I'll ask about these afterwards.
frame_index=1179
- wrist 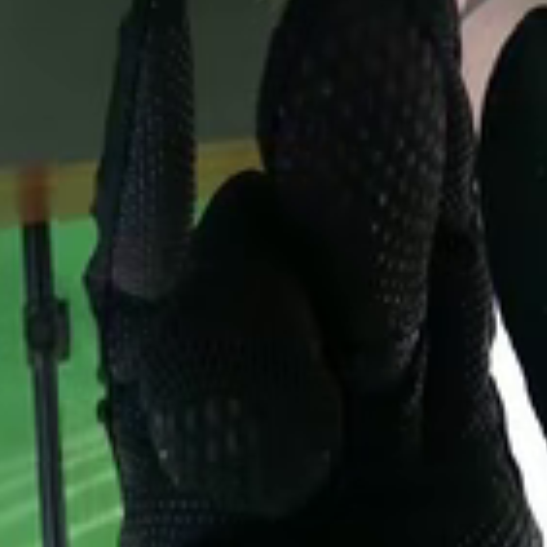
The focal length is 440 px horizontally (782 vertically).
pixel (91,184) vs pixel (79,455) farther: Pixel (79,455)
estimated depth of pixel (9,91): 20.7 cm
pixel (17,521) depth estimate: 108.8 cm
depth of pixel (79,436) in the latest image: 110.2 cm
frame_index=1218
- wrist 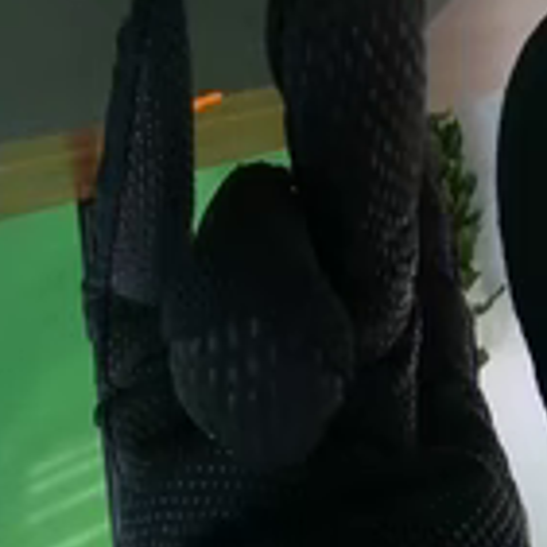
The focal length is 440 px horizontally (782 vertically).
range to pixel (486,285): 279.6 cm
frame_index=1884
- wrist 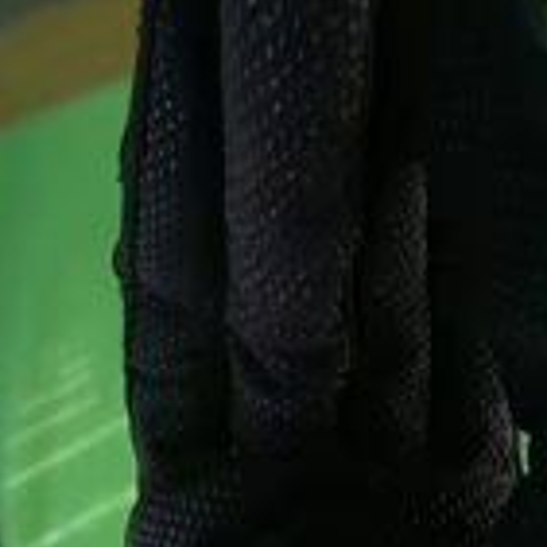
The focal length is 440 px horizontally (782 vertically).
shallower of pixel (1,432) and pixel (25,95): Pixel (25,95)
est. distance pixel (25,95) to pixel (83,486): 104.3 cm
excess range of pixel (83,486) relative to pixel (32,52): 96.3 cm
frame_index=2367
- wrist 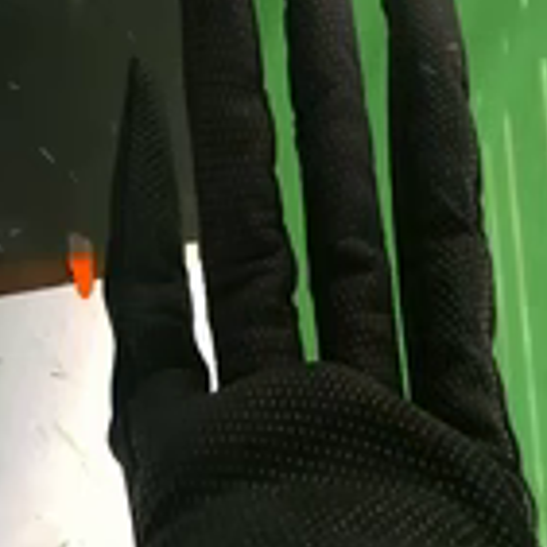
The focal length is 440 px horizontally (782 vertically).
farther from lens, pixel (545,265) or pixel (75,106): Pixel (545,265)
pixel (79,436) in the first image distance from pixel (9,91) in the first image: 99.3 cm
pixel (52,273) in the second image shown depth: 113.1 cm
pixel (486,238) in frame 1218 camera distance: 278.9 cm
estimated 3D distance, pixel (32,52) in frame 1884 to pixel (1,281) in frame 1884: 107.2 cm
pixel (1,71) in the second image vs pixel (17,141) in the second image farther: Pixel (17,141) in the second image
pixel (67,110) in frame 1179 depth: 23.3 cm
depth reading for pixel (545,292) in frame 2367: 106.3 cm
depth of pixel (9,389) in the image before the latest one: 118.4 cm
